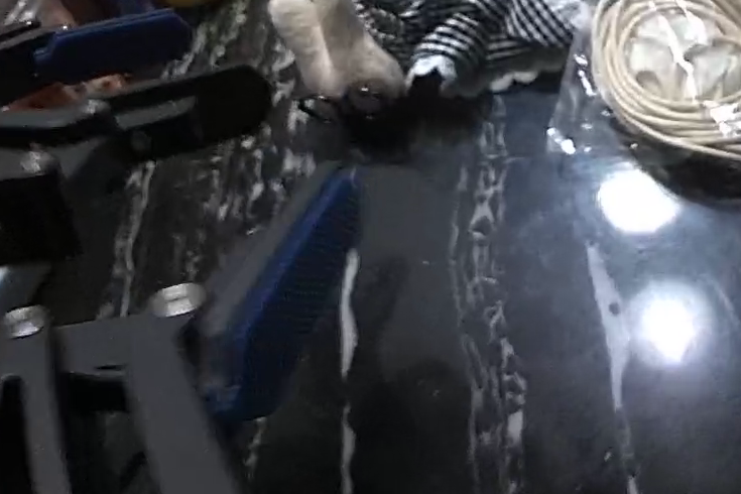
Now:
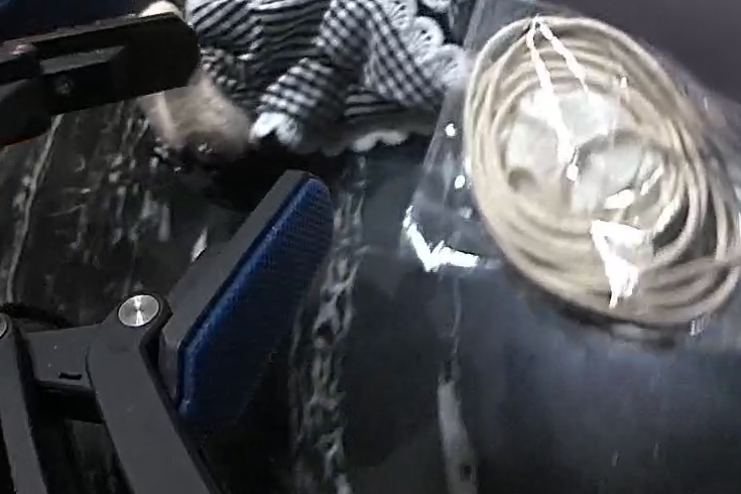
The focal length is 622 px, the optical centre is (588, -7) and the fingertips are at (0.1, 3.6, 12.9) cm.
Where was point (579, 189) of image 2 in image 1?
[690, 78]
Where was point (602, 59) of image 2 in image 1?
out of view
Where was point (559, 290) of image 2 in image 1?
[684, 146]
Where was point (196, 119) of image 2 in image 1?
[360, 68]
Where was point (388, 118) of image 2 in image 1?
[522, 61]
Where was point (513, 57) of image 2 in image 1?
out of view
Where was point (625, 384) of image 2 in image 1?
[735, 221]
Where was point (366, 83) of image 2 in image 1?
[508, 30]
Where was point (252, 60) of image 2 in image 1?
[412, 17]
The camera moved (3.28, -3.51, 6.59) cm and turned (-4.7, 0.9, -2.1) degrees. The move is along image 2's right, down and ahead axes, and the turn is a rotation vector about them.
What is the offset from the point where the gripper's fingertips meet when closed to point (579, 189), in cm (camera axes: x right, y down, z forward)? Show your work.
Match in image 1: (690, 78)
Lens distortion: small
Without the rotation = (690, 78) rotated by (4.7, -0.9, 2.1) degrees = (677, 30)
Parallax in y = 30 - 189 = -159 px
Pixels from centre = 30 - (-7) = 37 px
Depth = (focal length * move down - pixels from centre * move ahead) / parallax = (622 * (-3.51) - 37 * 6.59) / (-159) = (-2183.22 - 243.83) / (-159) = -2427.05 / (-159) = 15.3 cm
Right of the camera ~ -0.2 cm
Down from the camera ~ 5.0 cm
Offset = (right, down, depth) - fingertips = (-0.2, 5.0, 15.3) - (0.1, 3.6, 12.9) = (-0.3, 1.4, 2.4) cm
Between the fingers? no
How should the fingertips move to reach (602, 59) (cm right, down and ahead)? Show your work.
Match in image 1: out of view, so can't triangulate
Depth ~ 16.2 cm
Right of the camera = (x - centre x) * depth / focal length = (602 - 588) * 16.2 / 622 = 0.4 cm
Down from the camera = (y - centre y) * depth / focal length = (59 - (-7)) * 16.2 / 622 = 1.7 cm
Offset = (right, down, depth) - fingertips = (0.4, 1.7, 16.2) - (0.1, 3.6, 12.9) = (0.3, -1.9, 3.3) cm
Between the fingers? no
